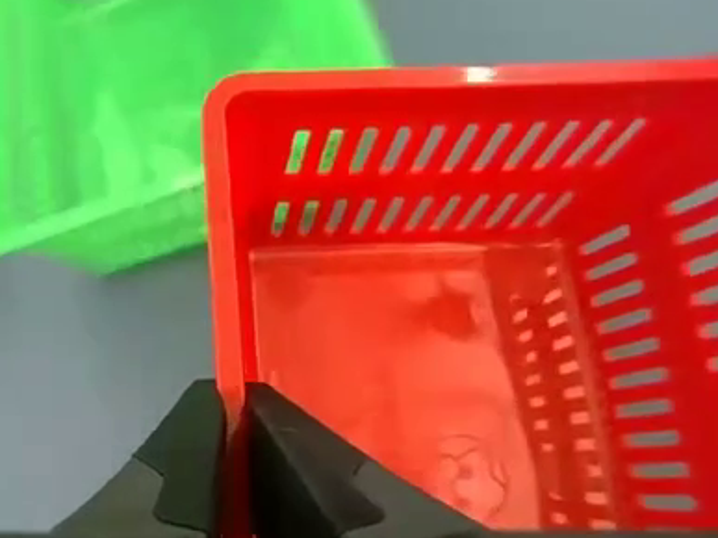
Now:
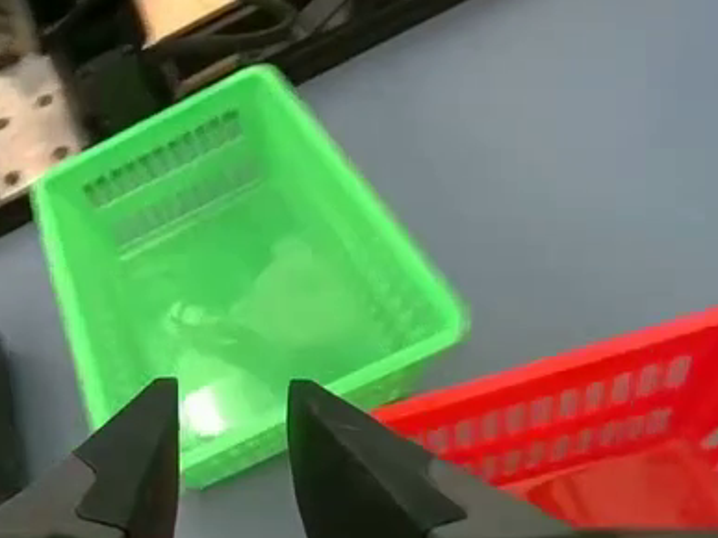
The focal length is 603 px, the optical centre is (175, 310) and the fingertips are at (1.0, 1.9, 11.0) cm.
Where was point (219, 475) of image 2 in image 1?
[120, 263]
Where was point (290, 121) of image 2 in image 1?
out of view
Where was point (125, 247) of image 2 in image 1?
[81, 3]
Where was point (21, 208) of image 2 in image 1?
out of view
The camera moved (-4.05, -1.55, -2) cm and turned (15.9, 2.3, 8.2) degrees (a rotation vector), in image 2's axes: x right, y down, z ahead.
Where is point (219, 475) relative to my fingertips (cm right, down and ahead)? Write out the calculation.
In image 1: (120, 263)
Lens distortion: small
Without the rotation = (120, 263) rotated by (-15.9, -2.3, -8.2) degrees = (100, 442)
Shift in x = 100 − 219 = -119 px
Pixels from centre = 100 − 175 = -75 px
Depth = (focal length × move right − pixels from centre × move ahead) ÷ shift = (603 × (-4.05) − (-75) × (-2)) ÷ (-119) = (-2442.15 − 150) ÷ (-119) = -2592.15 ÷ (-119) = 21.8 cm
Right of the camera = (x − centre x) × depth ÷ focal length = (219 − 175) × 21.8 ÷ 603 = 1.6 cm
Down from the camera = (y − centre y) × depth ÷ focal length = (475 − 310) × 21.8 ÷ 603 = 6.0 cm
Offset = (right, down, depth) − fingertips = (1.6, 6.0, 21.8) − (1.0, 1.9, 11.0) = (0.6, 4.1, 10.8) cm
Between the fingers? no
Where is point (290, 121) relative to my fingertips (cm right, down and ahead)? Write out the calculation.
In image 1: out of view, so can't triangulate
Depth ≈ 23.9 cm
Right of the camera = (x − centre x) × depth ÷ focal length = (290 − 175) × 23.9 ÷ 603 = 4.6 cm
Down from the camera = (y − centre y) × depth ÷ focal length = (121 − 310) × 23.9 ÷ 603 = -7.5 cm
Offset = (right, down, depth) − fingertips = (4.6, -7.5, 23.9) − (1.0, 1.9, 11.0) = (3.6, -9.4, 12.9) cm
Between the fingers? no
